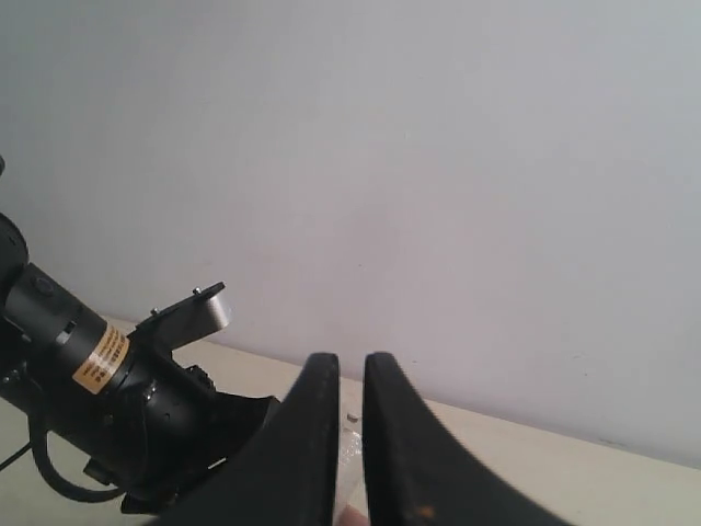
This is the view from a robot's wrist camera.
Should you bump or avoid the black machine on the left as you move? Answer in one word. Avoid
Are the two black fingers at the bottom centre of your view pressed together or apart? The two fingers are slightly apart.
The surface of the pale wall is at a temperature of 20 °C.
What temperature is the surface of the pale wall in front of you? The surface of the pale wall is at 20 °C.
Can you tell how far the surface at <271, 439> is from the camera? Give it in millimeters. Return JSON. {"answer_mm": 81}
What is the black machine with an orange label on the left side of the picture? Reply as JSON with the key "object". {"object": "robot arm"}
